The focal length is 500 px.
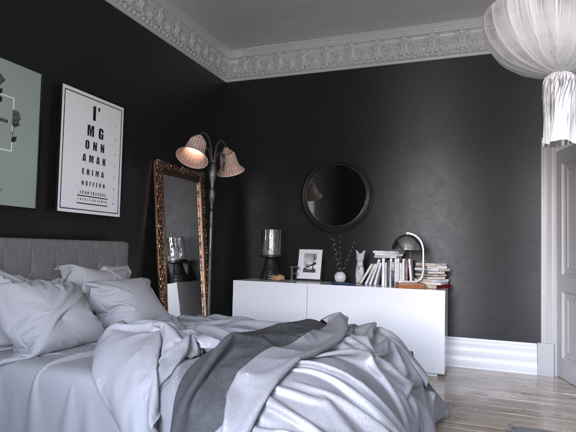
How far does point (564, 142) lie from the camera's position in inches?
107

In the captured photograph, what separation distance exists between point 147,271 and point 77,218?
3.69 feet

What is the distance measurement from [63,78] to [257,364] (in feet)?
10.1

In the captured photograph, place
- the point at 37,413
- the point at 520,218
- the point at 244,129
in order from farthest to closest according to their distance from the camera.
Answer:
the point at 244,129 > the point at 520,218 > the point at 37,413

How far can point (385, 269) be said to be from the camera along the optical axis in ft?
18.4

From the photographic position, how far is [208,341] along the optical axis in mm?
2841

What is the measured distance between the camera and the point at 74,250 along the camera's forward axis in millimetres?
4069

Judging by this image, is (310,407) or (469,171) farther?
(469,171)

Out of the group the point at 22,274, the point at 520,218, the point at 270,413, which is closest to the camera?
the point at 270,413

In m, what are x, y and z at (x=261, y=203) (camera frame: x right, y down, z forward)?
(-0.34, -0.30, 6.54)

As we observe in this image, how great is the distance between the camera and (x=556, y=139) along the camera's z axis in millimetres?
2614

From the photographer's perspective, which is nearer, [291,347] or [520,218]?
[291,347]

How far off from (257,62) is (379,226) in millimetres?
2712

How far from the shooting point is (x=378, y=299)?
528 centimetres

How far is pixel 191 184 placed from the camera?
595cm

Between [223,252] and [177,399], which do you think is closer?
[177,399]

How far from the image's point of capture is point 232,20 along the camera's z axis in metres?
5.81

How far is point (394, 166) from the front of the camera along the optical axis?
5.96 m

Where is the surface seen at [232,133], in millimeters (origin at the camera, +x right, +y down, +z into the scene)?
(-750, -1258, 6753)

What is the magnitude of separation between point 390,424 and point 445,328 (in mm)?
3142

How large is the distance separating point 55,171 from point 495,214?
4459 millimetres

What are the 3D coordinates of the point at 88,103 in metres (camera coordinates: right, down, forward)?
(-1.75, -1.07, 4.35)

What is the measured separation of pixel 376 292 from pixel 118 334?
309cm
